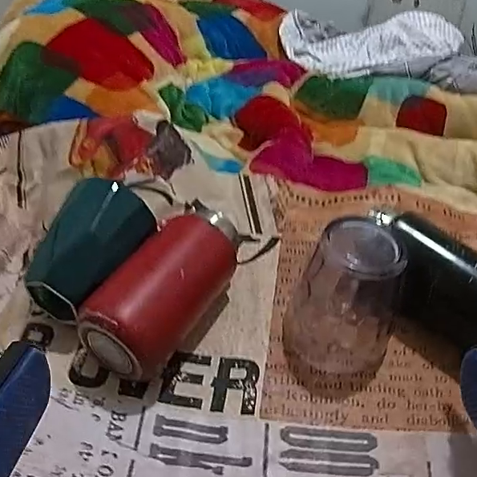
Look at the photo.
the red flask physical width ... 0.061m.
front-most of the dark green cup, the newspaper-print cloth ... The newspaper-print cloth.
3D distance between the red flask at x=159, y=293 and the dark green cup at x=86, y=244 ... 0.058m.
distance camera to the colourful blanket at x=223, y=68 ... 0.900m.
